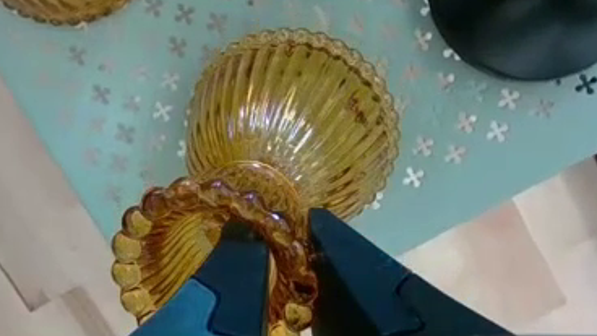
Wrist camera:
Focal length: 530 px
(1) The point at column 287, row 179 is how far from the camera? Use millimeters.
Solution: Around 113 millimeters
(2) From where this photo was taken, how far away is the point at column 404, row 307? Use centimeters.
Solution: Around 6.9 centimeters
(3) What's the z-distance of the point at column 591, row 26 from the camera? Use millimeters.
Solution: Around 164 millimeters
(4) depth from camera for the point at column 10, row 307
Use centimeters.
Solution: Around 34.0 centimeters
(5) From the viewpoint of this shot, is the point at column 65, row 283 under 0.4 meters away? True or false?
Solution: True
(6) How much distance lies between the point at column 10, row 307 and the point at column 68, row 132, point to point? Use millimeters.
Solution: Around 222 millimeters
